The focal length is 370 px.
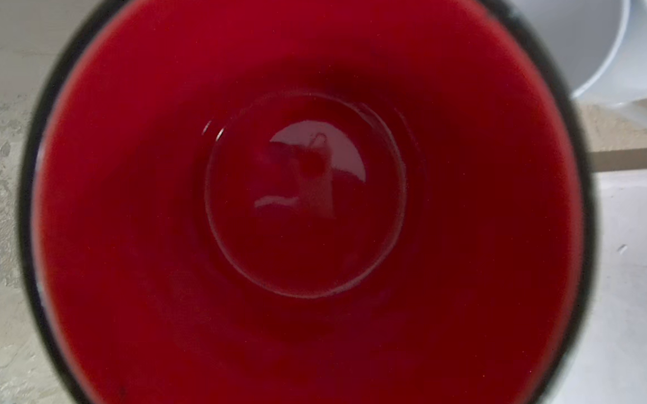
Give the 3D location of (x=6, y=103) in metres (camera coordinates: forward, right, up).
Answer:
(0.233, -0.217, 0.063)

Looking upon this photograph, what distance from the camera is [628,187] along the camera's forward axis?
0.25 meters

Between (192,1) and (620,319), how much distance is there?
0.963 ft

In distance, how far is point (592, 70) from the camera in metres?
0.15

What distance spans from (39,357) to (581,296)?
12.15 inches

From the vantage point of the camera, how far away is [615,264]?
0.25 meters

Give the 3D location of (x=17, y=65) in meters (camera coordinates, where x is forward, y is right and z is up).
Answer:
(0.232, -0.207, 0.087)

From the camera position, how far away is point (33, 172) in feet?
0.19

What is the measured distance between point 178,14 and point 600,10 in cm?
16.2

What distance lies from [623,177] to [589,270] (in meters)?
0.23

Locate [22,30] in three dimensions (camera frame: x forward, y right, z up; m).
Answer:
(0.231, -0.203, 0.109)

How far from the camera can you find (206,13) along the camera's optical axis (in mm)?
65

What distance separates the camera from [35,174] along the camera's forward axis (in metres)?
0.06

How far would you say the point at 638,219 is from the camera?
248 millimetres

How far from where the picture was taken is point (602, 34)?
15.4cm

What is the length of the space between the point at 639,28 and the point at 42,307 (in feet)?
0.70

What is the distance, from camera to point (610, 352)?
25.2 cm
